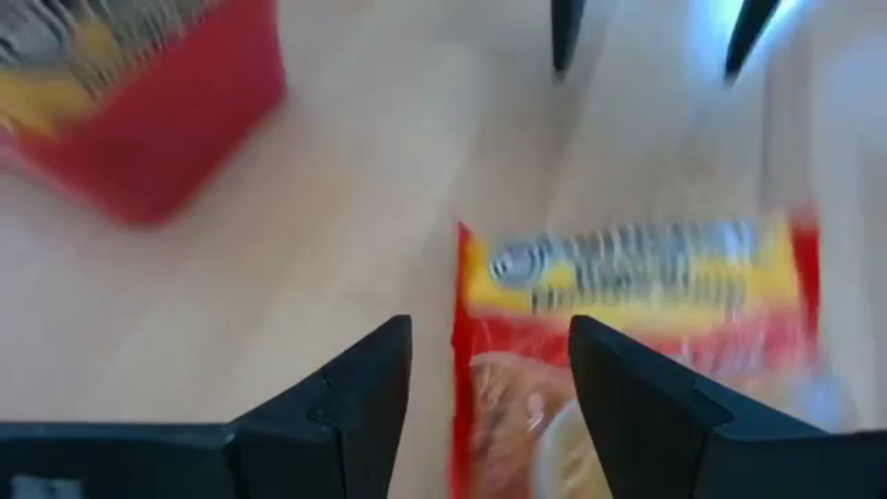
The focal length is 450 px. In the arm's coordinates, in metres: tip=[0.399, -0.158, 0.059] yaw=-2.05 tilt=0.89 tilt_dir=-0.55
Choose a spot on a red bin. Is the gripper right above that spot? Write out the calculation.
Red bin: pixel (168, 153)
Going straight down, the gripper lands at: (461, 395)
Gap right in the picture ≈ -0.124 m
Gap up in the picture ≈ 0.092 m
Picture right, in the arm's axes = (cos(yaw), sin(yaw)) = (cos(-2.05), sin(-2.05)) = (-0.461, -0.887)
Picture up, in the arm's axes = (-sin(yaw), cos(yaw)) = (0.887, -0.461)
Move = gap right × picture right + gap up × picture up = -0.124 × (-0.461, -0.887) + 0.092 × (0.887, -0.461) = (0.139, 0.068) m
New position = tip + move = (0.399, -0.158) + (0.139, 0.068) = (0.538, -0.090) m
Length of the move = √(0.139² + 0.068²) = 0.155 m
Lined up (within 0.02 m)? 0.155 ≥ 0.02, so no
